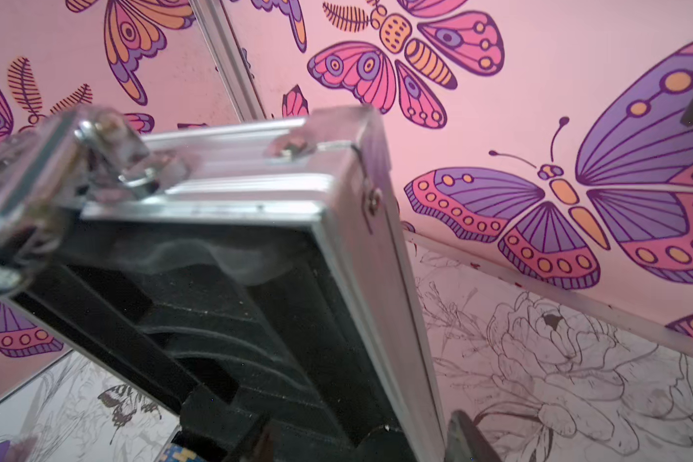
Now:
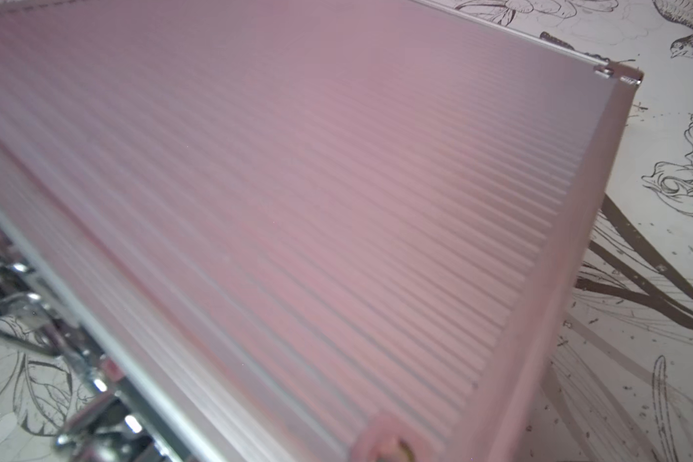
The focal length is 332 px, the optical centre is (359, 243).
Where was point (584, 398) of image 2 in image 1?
out of view
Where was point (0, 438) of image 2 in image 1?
out of view
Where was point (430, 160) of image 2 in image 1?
out of view
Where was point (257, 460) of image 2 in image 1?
moved
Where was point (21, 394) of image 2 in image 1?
out of view
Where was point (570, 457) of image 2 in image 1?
out of view
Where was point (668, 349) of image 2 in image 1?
out of view
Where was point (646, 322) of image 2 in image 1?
out of view
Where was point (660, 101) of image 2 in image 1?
out of view
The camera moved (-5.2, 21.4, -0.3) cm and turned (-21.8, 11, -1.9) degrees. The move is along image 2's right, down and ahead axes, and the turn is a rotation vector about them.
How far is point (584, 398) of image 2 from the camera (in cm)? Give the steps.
In image 1: out of view, so can't triangulate
Depth ≈ 14.9 cm
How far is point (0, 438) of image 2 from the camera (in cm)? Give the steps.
In image 1: out of view, so can't triangulate
Depth ≈ 15.5 cm
